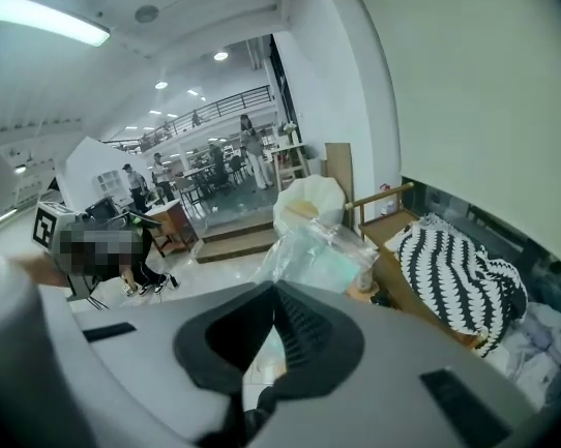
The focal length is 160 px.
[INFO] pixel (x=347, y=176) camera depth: 1.40 meters.
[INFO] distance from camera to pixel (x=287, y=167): 2.31 meters.
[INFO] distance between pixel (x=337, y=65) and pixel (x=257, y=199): 2.37 meters.
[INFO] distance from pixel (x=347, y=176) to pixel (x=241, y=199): 2.21 meters.
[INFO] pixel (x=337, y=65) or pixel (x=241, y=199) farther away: Pixel (x=241, y=199).
